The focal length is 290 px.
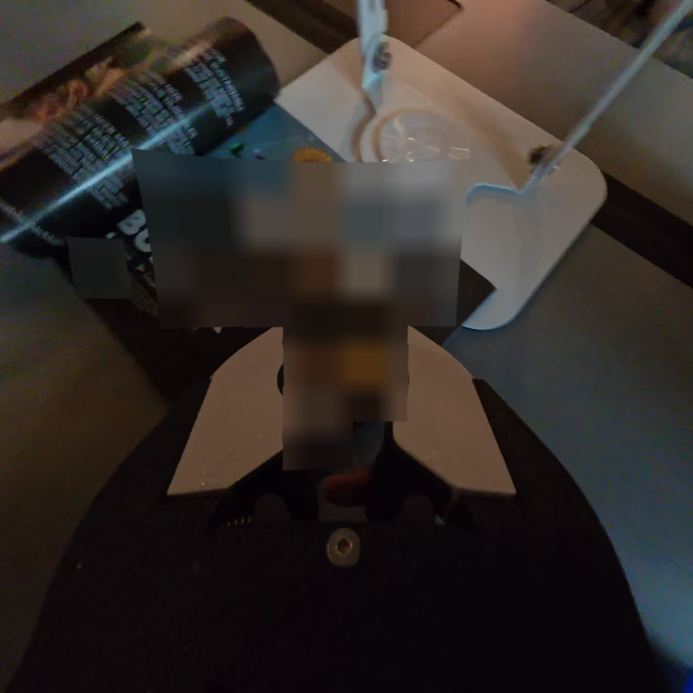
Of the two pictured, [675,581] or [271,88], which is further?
[271,88]

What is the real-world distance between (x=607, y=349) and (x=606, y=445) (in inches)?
2.16

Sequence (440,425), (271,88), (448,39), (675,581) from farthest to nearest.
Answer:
(448,39) > (271,88) > (675,581) > (440,425)

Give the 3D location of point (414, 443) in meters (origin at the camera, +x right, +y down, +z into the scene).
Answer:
(0.017, 0.024, 0.072)

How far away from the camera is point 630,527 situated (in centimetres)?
14.3

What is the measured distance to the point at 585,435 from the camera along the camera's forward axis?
6.09 inches

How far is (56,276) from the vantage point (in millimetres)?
167

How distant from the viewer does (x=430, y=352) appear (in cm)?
10.4

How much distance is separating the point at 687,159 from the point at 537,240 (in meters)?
0.15

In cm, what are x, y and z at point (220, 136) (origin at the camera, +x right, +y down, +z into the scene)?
(-8.0, -13.3, 18.5)

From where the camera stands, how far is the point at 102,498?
6.0 centimetres

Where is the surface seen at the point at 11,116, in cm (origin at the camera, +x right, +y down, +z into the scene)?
(-22.7, -15.6, 19.7)

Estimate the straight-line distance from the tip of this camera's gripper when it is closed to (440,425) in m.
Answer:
0.08

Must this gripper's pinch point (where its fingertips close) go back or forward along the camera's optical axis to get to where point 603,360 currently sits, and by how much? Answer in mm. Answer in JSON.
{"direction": "forward", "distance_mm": 24}

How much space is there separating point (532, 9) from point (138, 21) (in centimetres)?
33.2

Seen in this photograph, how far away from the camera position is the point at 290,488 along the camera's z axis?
0.14 meters

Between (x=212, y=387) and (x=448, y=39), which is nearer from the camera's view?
(x=212, y=387)

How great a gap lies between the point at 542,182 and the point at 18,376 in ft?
1.09

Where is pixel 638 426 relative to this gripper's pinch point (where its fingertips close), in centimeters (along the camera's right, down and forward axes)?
(15.9, 5.4, 1.4)

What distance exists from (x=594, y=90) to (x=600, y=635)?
0.35 metres

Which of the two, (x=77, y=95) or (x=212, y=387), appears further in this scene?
(x=77, y=95)

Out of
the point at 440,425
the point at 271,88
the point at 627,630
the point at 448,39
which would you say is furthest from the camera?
the point at 448,39

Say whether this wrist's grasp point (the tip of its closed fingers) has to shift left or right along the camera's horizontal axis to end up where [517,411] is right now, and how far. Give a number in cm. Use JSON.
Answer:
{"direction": "right", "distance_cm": 9.4}

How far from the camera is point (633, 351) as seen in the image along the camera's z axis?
16.9cm

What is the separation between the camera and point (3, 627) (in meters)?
0.12

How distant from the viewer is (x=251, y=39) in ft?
0.57

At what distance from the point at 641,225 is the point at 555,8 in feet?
0.75
